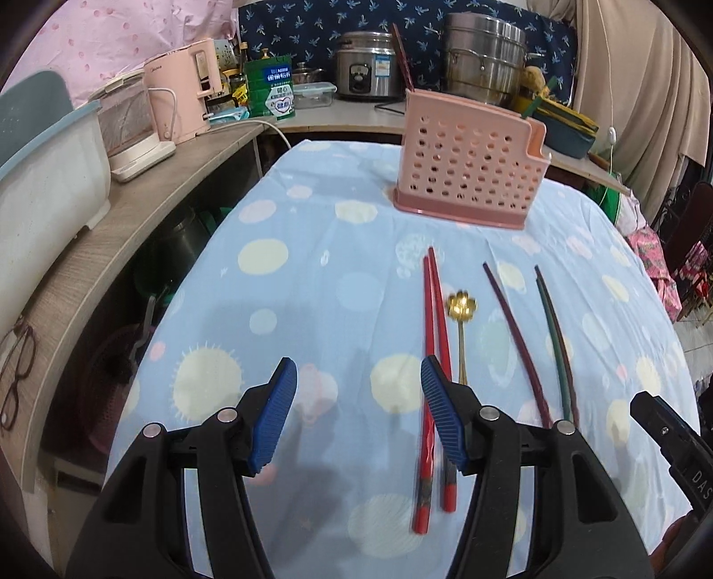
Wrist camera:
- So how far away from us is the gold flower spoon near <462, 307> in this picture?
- Approximately 22 centimetres
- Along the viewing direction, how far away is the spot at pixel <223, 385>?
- Approximately 18 centimetres
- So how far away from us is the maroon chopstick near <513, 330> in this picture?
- Approximately 21 centimetres
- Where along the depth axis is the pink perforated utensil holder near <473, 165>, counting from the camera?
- Approximately 26 centimetres
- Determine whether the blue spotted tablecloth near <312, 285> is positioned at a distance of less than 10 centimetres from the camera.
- Nope
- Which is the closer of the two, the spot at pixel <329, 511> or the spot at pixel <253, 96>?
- The spot at pixel <329, 511>
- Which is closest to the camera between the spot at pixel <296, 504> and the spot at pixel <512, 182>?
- The spot at pixel <296, 504>
